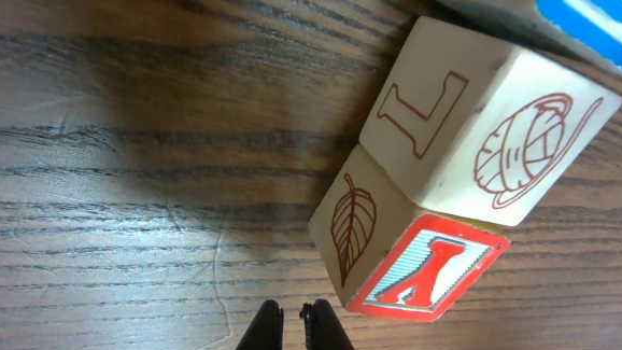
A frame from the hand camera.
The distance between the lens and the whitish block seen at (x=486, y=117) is 5.7 centimetres.
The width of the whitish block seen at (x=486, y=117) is 3.9 centimetres.
